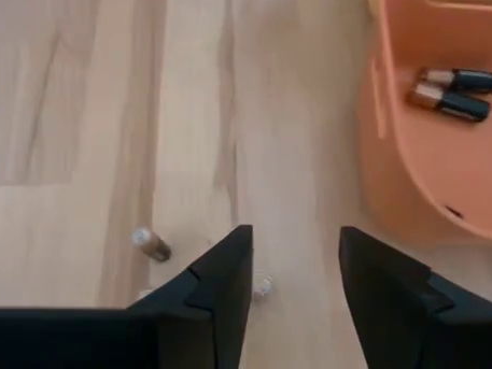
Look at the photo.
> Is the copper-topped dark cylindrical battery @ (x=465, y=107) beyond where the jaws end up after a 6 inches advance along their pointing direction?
No.
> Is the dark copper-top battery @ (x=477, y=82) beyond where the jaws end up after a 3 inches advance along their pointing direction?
Yes.
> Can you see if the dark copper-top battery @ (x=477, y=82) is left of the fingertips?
No.
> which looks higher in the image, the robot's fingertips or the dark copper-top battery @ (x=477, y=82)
The dark copper-top battery @ (x=477, y=82).
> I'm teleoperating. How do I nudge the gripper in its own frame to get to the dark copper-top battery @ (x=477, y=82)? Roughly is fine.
Right: 12 centimeters, up: 4 centimeters and forward: 13 centimeters.
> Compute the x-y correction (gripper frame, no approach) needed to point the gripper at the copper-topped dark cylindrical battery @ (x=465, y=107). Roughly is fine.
Right: 11 centimeters and up: 2 centimeters.
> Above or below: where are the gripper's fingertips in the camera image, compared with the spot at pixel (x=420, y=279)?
Above.
